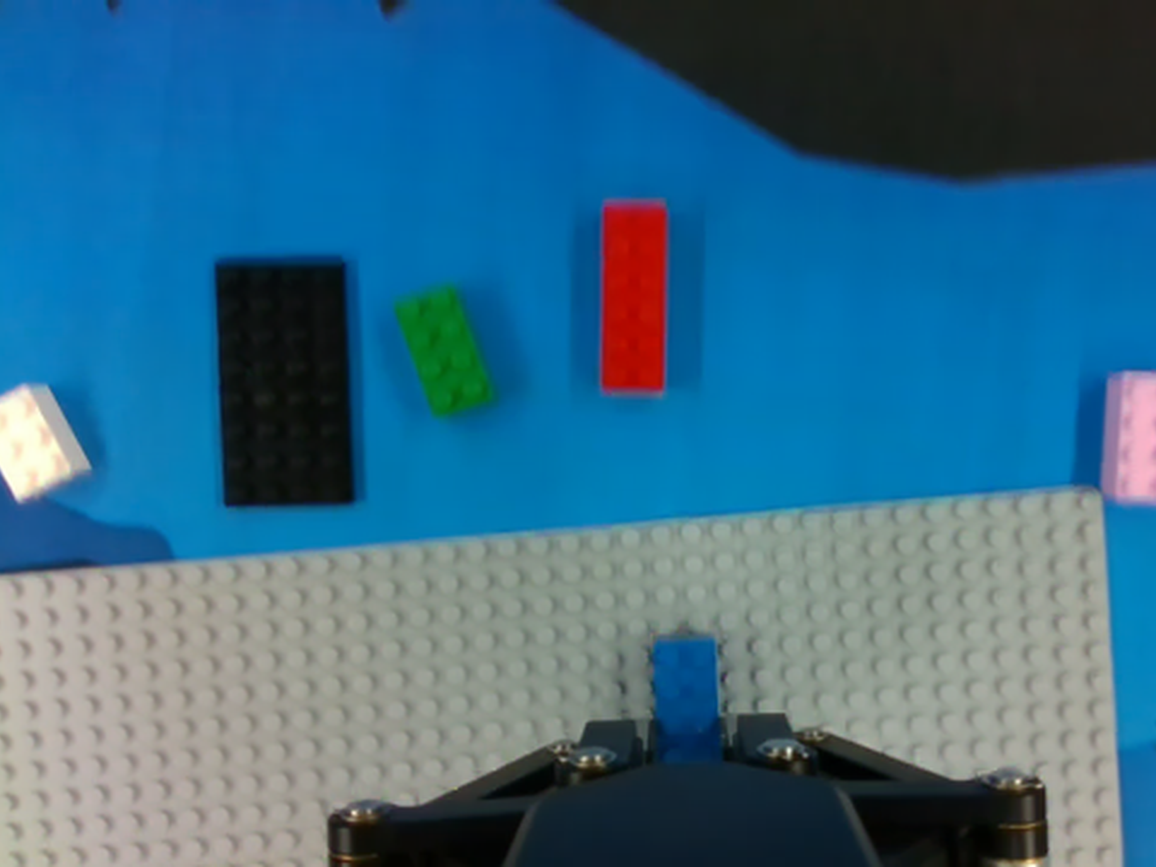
How wide must the gripper open to fit around the long thin red plastic brick @ column 632, row 217?
Answer: 0.016 meters
distance from camera to the small green studded brick @ column 439, row 338?
[a] 0.274 meters
[b] 0.513 meters
Answer: a
What size is the small green studded brick @ column 439, row 338 along its longest edge?
Answer: 0.030 meters
will need to grip the small green studded brick @ column 439, row 338, how wide is it
Answer: 0.015 meters
How long is the long thin red plastic brick @ column 632, row 217 please?
[a] 0.005 meters
[b] 0.047 meters
[c] 0.010 meters
[d] 0.022 meters
Answer: b
What's the camera depth reading for the long thin red plastic brick @ column 632, row 217?
[a] 0.275 meters
[b] 0.459 meters
Answer: a
